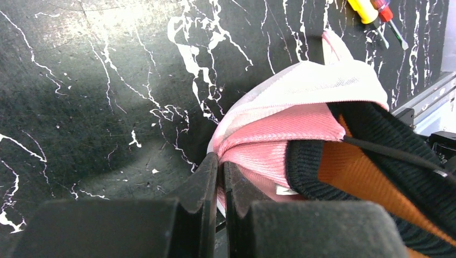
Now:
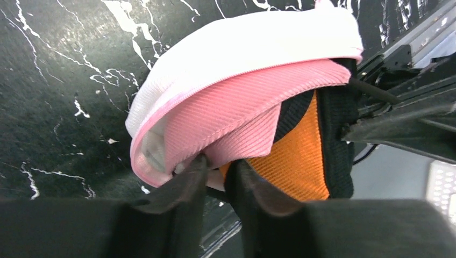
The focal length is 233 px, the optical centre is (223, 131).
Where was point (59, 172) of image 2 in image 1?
[103, 196]
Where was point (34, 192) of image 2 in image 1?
hidden
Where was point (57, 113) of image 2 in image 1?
[114, 141]
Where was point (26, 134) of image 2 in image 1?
[83, 157]
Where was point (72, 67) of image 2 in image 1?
[137, 100]
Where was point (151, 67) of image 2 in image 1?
[203, 107]
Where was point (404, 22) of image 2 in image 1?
[412, 88]
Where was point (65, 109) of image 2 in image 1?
[122, 138]
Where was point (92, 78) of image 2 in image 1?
[151, 111]
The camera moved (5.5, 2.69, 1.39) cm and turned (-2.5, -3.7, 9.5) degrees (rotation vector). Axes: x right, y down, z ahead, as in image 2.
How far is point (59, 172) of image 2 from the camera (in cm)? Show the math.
In image 1: (103, 196)
Lens distortion: small
Corrected for the turn = (103, 196) rotated by (2.5, 3.7, -9.5) degrees = (134, 200)
Parallax in x = 134 − 59 = 75 px
Pixels from centre = 134 − 223 = -89 px
Depth = (focal length × move right − pixels from centre × move ahead) ÷ parallax = (233 × 5.5 − (-89) × 1.39) ÷ 75 = (1281.5 − (-123.71)) ÷ 75 = 1405.21 ÷ 75 = 18.7 cm
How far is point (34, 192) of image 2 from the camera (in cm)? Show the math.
In image 1: hidden, so can't triangulate
Depth by eye ≈ 18.0 cm
